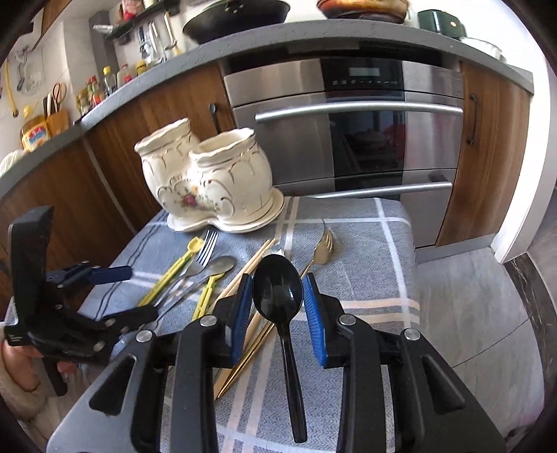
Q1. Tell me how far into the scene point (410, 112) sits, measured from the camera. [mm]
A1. The camera sees point (410, 112) at a depth of 369 mm.

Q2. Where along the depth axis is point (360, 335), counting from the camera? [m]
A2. Point (360, 335) sits 0.067 m from the camera.

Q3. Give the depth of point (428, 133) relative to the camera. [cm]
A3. Looking through the camera, point (428, 133) is about 39.3 cm away.

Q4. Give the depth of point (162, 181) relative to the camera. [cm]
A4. From the lens, point (162, 181) is about 23.2 cm away.

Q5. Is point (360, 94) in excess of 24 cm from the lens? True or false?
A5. true

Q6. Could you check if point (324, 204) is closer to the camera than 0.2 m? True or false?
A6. false

